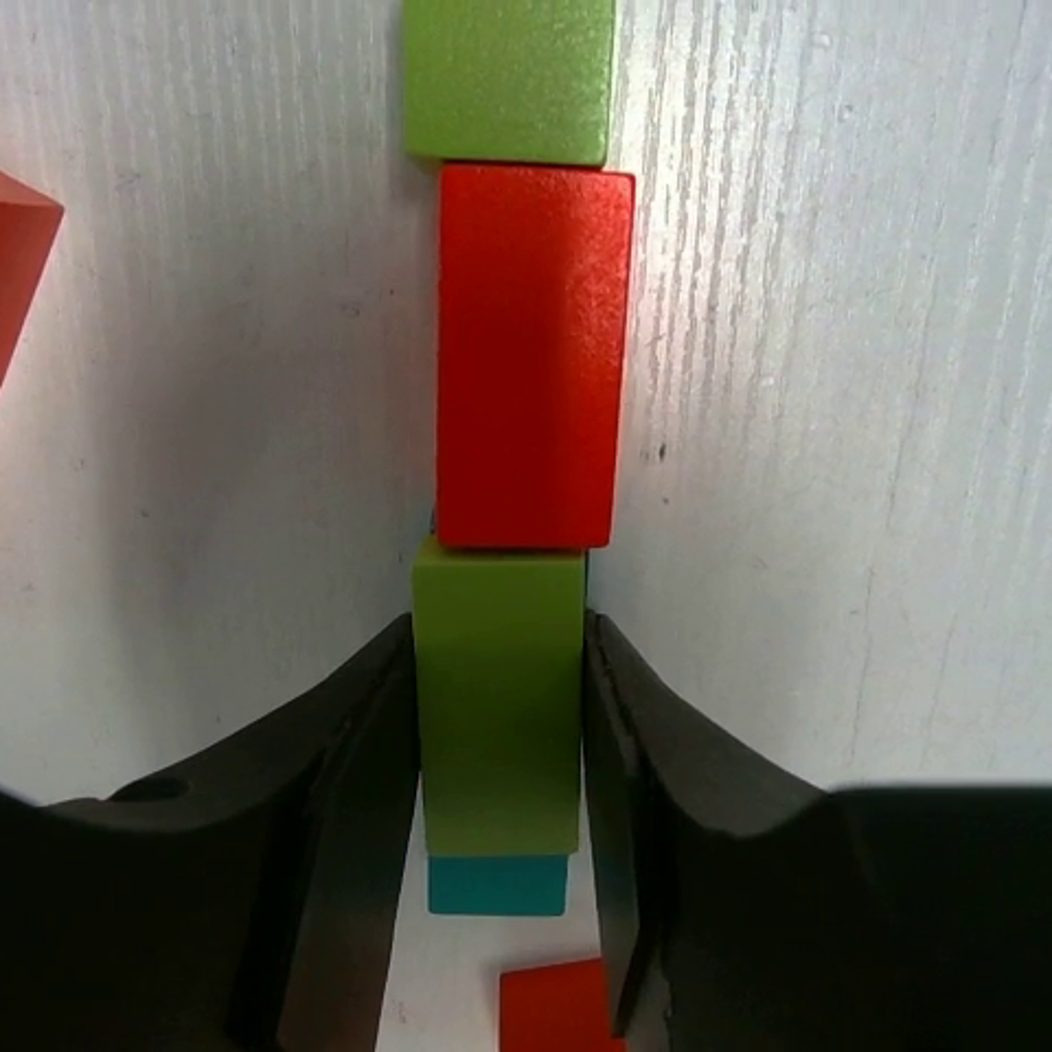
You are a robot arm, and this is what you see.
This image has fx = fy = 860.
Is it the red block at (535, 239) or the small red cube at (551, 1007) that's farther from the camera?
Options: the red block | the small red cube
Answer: the small red cube
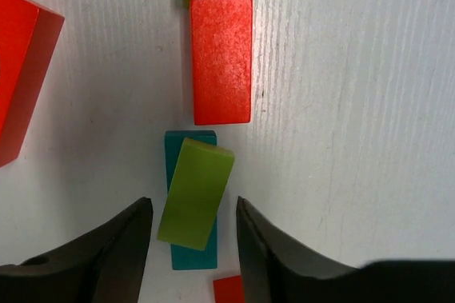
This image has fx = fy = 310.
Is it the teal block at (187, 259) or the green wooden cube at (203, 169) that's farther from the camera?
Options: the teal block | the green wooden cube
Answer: the teal block
